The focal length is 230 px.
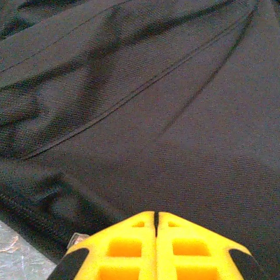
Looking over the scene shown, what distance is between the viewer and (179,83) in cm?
18.2

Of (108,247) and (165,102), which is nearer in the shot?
(108,247)

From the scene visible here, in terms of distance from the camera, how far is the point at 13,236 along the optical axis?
0.22m

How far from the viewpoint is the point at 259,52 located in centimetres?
18.4

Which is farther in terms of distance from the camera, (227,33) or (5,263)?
(5,263)

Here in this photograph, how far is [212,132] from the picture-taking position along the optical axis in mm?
164

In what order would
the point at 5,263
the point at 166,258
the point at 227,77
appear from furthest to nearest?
the point at 5,263, the point at 227,77, the point at 166,258

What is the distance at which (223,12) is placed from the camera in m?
0.19

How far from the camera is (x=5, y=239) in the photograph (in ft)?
0.73

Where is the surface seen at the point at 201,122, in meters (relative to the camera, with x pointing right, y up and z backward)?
(0.046, 0.013, -0.167)

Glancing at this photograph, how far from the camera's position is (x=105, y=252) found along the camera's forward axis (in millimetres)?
66

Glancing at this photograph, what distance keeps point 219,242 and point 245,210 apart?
0.10 meters

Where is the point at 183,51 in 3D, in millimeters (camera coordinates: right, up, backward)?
(38, 75, -190)

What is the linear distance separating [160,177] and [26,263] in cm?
15.4

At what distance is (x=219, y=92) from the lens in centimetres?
17.6

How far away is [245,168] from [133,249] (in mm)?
112
